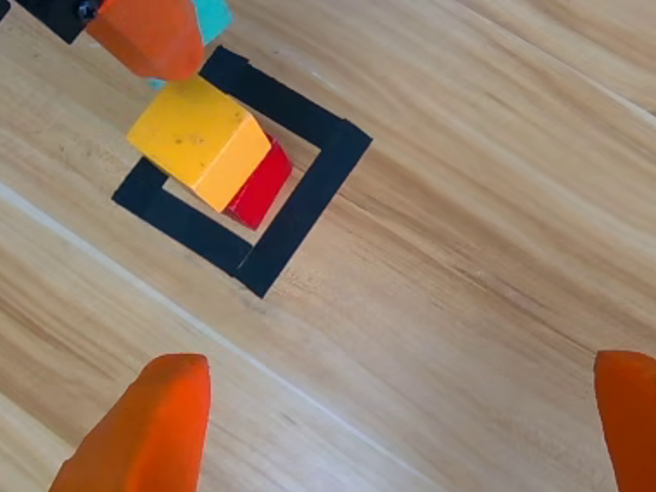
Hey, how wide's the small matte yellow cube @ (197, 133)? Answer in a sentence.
For the small matte yellow cube @ (197, 133), the width is 5.0 centimeters.
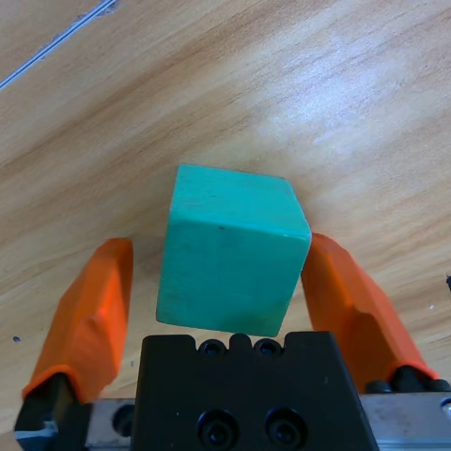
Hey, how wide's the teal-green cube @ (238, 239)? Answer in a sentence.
For the teal-green cube @ (238, 239), the width is 4.0 centimeters.
